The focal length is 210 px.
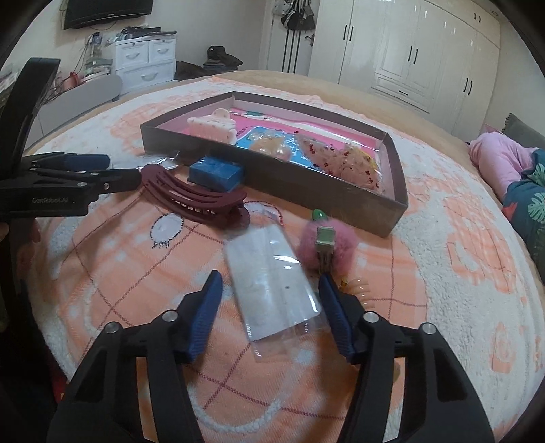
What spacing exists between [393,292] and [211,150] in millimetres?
191

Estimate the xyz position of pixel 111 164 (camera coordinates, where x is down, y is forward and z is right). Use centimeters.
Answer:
(-7.3, 19.4, -19.4)

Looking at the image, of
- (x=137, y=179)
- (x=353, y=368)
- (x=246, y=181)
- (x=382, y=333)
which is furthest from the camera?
(x=246, y=181)

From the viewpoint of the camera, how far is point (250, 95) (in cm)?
34.1

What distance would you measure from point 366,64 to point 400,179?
2.554m

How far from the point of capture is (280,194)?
0.603 feet

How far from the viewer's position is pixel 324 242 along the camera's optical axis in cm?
10.8

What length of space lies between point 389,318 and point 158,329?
12.8 centimetres

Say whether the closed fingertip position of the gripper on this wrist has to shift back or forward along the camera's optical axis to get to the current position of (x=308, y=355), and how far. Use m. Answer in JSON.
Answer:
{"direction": "back", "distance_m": 0.039}

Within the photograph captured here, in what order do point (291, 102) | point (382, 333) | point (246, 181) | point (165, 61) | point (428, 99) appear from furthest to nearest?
point (428, 99) → point (165, 61) → point (291, 102) → point (246, 181) → point (382, 333)

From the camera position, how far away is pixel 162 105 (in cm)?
37.4

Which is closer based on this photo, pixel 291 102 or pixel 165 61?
pixel 291 102

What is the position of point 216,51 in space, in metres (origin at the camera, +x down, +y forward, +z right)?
(-1.928, 1.693, -0.605)

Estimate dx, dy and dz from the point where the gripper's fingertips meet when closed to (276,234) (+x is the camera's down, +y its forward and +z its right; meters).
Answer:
(-0.030, 0.007, 0.003)

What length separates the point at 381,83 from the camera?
1776mm

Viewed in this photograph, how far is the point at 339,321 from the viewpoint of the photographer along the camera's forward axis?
7.7 cm

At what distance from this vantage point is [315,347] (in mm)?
94

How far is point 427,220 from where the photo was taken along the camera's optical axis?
188 mm

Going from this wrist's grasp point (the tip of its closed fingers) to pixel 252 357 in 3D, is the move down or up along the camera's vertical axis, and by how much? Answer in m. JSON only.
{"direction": "down", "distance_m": 0.029}

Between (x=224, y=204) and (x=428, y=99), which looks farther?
(x=428, y=99)

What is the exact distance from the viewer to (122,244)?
124 millimetres

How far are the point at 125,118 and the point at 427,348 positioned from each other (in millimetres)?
522

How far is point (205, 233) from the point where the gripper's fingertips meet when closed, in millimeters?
57

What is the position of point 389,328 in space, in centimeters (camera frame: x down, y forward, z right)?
(4.0, 6.3, 4.5)

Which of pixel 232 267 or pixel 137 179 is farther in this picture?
pixel 137 179

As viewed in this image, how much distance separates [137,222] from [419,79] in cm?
280.8

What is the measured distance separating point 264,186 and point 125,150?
207 millimetres
